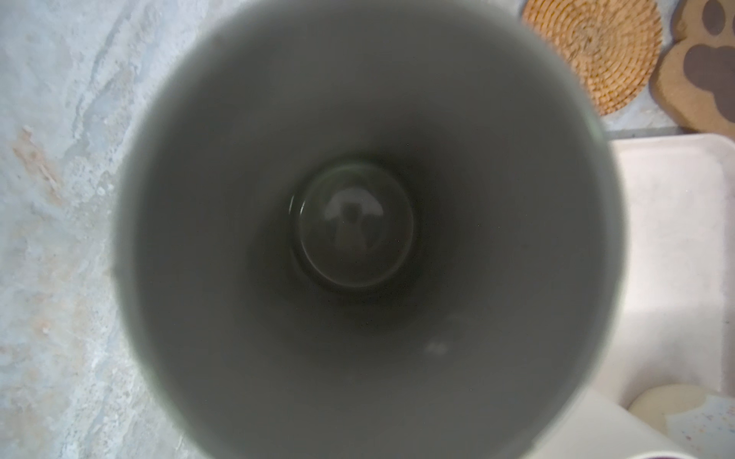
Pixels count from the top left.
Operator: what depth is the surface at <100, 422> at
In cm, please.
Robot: 19.8 centimeters.
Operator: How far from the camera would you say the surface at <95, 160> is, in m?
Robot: I'd say 0.190 meters.
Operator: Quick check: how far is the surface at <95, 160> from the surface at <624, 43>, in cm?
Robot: 40.1 centimeters
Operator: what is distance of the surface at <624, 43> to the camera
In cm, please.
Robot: Roughly 19.2 centimeters.
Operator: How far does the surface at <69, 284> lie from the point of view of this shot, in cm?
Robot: The depth is 19.3 centimeters.
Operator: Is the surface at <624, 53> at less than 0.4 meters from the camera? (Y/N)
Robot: Y
